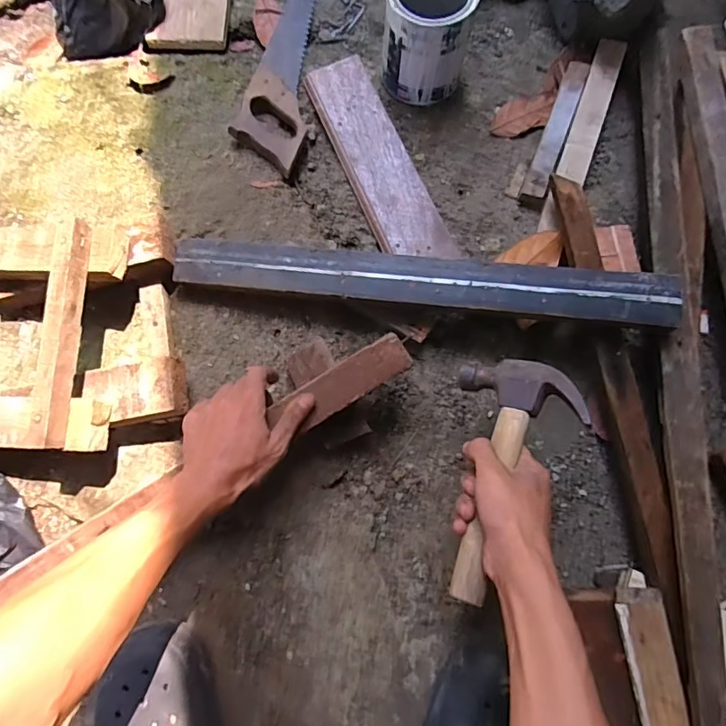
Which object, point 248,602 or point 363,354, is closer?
point 363,354

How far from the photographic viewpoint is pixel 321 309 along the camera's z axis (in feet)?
2.037

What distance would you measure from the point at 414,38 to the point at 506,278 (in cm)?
30.9

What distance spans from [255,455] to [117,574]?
0.159 m

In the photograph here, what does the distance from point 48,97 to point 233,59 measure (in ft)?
0.871

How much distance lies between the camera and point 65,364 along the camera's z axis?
1.646ft

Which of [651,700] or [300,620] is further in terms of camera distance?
[300,620]

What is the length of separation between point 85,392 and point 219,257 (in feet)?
0.692

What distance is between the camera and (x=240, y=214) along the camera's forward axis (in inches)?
25.75

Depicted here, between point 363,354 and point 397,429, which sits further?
point 397,429

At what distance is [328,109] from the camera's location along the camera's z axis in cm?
66.8

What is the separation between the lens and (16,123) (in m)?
0.670

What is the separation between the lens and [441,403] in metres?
0.615

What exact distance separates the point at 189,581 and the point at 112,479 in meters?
0.147

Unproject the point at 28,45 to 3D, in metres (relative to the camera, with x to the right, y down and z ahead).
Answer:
(-0.521, -0.495, 0.745)

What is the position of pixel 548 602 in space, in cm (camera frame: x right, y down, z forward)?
(12.7, 16.4, 36.4)

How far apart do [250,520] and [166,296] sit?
0.939 feet

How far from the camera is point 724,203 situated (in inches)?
22.94

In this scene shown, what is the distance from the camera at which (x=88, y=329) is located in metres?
0.611

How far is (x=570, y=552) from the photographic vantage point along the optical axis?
0.582 meters

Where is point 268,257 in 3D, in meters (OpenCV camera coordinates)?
(-0.111, -0.124, 0.583)

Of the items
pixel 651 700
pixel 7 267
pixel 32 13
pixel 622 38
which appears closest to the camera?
pixel 651 700

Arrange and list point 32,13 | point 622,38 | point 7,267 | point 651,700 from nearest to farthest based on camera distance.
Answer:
1. point 651,700
2. point 7,267
3. point 622,38
4. point 32,13
